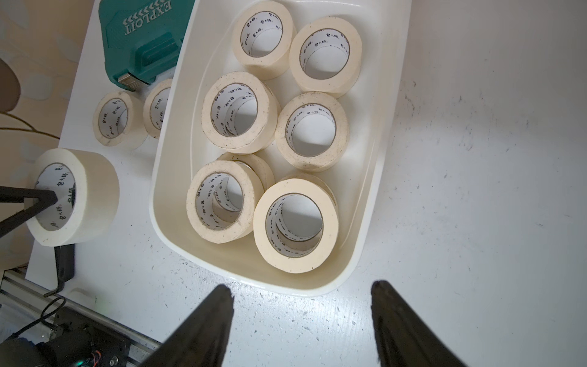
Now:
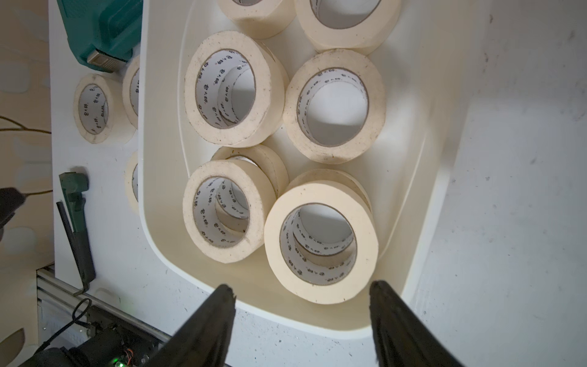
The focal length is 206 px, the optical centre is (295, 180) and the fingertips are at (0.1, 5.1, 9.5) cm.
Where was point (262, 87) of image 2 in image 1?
[262, 110]
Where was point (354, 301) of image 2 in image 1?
[320, 269]
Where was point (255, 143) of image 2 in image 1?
[252, 151]
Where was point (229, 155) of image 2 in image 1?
[230, 159]
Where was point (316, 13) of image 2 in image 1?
[303, 68]
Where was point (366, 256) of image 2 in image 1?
[329, 233]
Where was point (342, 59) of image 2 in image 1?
[319, 98]
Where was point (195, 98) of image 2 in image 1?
[210, 113]
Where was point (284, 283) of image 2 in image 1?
[265, 257]
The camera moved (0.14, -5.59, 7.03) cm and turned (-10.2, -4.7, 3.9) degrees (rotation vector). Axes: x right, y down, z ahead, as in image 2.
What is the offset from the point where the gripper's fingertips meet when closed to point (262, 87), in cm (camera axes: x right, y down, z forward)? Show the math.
Same point in image 1: (262, 110)
Lens distortion: small, but non-square pixels can throw off triangulation
Estimated depth ≈ 21.3 cm
Right of the camera ≈ -3.5 cm
Down from the camera ≈ -9.0 cm
Offset = (right, down, depth) - fingertips = (-3.5, -9.0, 21.3) - (0.1, 5.1, 9.5) = (-3.6, -14.1, 11.8) cm
If I closed now, would that point be between the fingertips? no
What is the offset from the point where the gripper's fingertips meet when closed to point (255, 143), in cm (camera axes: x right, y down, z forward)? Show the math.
Same point in image 1: (252, 151)
Lens distortion: small
Corrected for the turn = (252, 151) rotated by (10.2, 4.7, -3.9) degrees = (265, 115)
Disparity in y = 115 - 143 = -28 px
Pixels from centre = 115 - 180 = -65 px
Depth = (focal length · move down - pixels from centre · move ahead) / disparity = (206 · (-5.59) - (-65) · 7.03) / (-28) = (-1151.54 - (-456.95)) / (-28) = -694.59 / (-28) = 24.8 cm
Right of the camera ≈ -4.9 cm
Down from the camera ≈ -4.1 cm
Offset = (right, down, depth) - fingertips = (-4.9, -4.1, 24.8) - (0.1, 5.1, 9.5) = (-5.0, -9.2, 15.3) cm
If I closed now, would that point be between the fingertips? no
